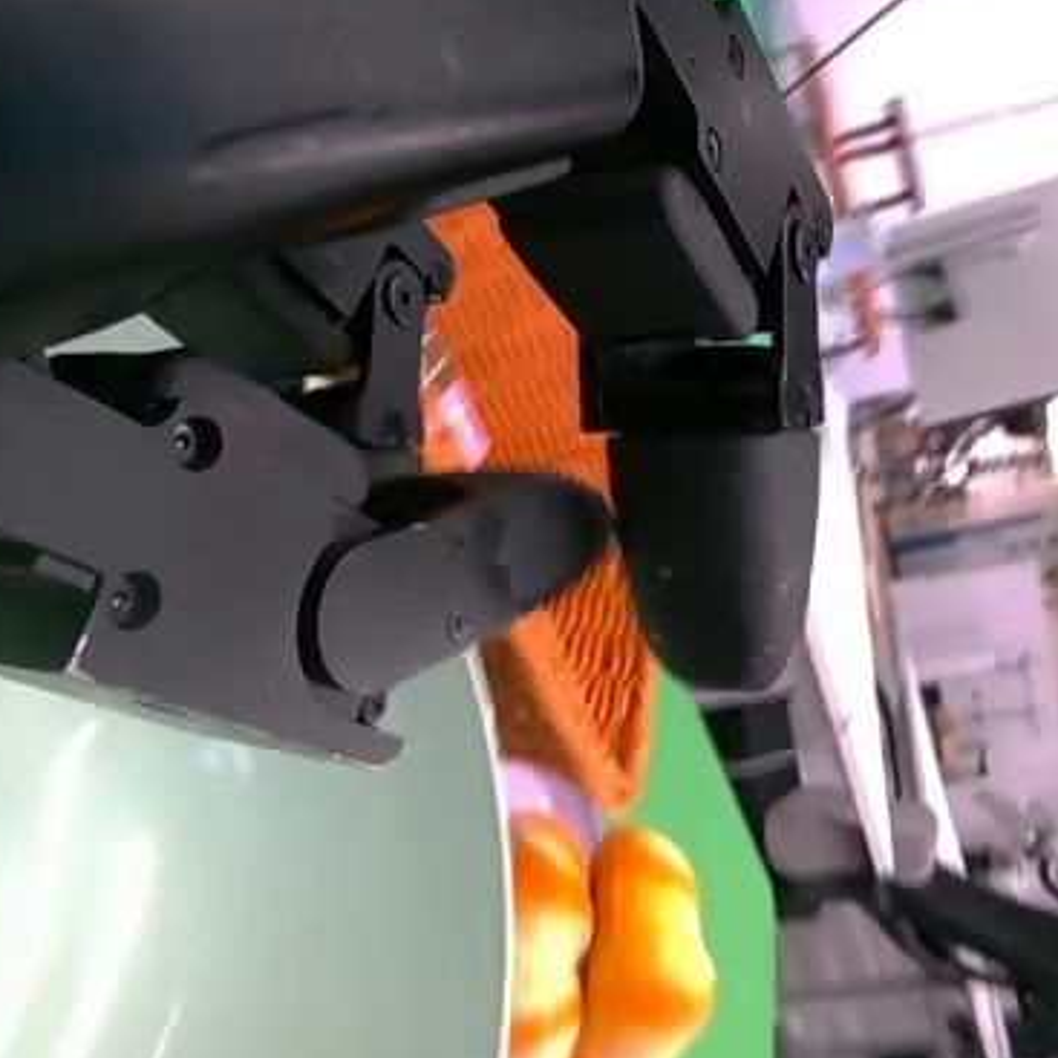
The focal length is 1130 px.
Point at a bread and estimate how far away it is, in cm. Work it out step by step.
Position in the image: (606, 961)
Opposite edges: (587, 962), (716, 978)
Apparent span = sqrt((716 - 587)^2 + (978 - 962)^2) = 130 px
True span: about 5.1 cm
Distance = focal length * true span / apparent span = 1130 * 5.1 / 130 = 44.3 cm
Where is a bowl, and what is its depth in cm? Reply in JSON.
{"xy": [76, 892], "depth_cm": 25.5}
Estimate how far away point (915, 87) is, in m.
2.074
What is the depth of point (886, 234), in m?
1.688
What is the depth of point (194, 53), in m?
0.058
